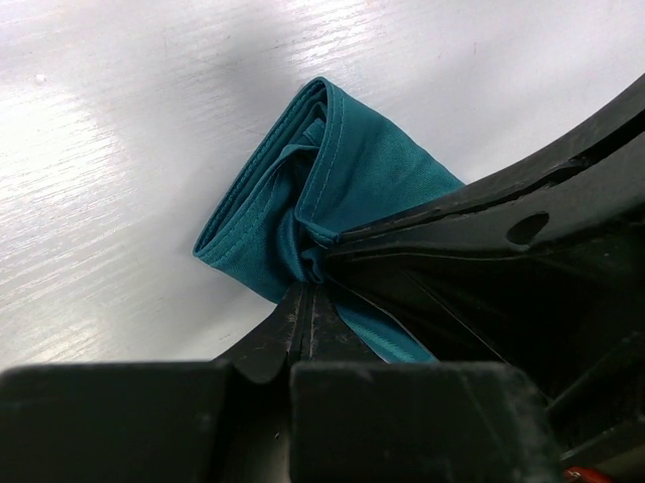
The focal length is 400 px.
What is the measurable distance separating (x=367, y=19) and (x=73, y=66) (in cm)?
11.2

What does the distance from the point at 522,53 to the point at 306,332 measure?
0.19 m

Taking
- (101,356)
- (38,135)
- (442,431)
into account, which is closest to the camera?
(442,431)

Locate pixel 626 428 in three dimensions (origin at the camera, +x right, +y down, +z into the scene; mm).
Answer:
(55, 33, 71)

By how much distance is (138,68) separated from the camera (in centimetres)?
13.5

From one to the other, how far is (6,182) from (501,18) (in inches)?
8.55

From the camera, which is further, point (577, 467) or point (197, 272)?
point (197, 272)

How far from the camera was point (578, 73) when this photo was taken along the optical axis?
21.6cm

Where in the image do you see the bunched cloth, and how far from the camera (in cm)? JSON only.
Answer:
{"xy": [332, 191], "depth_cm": 15.1}

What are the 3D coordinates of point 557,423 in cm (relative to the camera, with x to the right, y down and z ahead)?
(5.4, 4.1, 9.0)

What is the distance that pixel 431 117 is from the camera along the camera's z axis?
186 mm

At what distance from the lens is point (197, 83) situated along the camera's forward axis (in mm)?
143

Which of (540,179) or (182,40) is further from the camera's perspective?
(182,40)

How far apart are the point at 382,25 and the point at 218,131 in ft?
0.27

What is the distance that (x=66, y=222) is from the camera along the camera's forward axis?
0.452ft

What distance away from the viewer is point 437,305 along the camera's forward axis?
0.360ft

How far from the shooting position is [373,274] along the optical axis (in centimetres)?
12.3

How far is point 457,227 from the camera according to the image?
0.313ft
